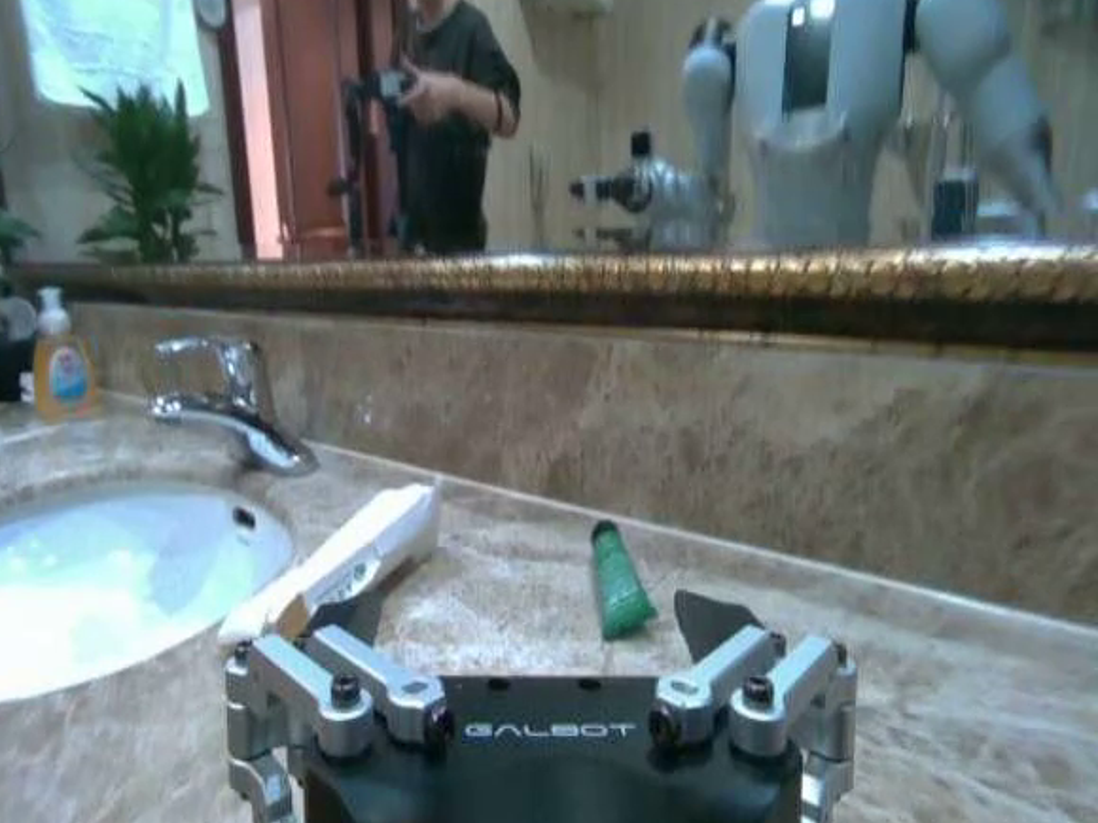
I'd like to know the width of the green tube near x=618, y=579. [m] 0.035 meters
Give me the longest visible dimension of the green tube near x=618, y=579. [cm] 8.0 centimeters
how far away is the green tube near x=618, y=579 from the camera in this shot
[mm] 426 millimeters
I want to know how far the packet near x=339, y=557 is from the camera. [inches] 16.8 inches
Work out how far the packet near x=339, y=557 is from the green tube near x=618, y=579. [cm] 19.3 centimeters
